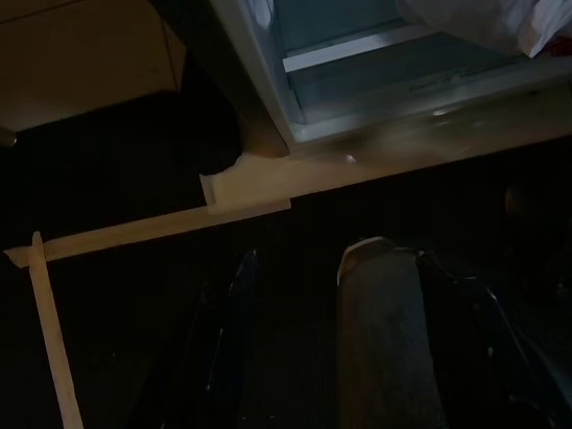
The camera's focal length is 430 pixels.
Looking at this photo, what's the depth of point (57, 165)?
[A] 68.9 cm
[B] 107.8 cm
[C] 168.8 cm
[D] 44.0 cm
A
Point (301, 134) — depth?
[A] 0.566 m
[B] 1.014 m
A
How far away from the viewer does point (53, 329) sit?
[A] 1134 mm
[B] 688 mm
B
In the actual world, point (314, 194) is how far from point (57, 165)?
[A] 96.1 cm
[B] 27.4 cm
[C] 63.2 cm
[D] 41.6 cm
D
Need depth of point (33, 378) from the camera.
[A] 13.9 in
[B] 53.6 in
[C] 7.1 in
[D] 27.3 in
D
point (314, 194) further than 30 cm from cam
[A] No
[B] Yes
B
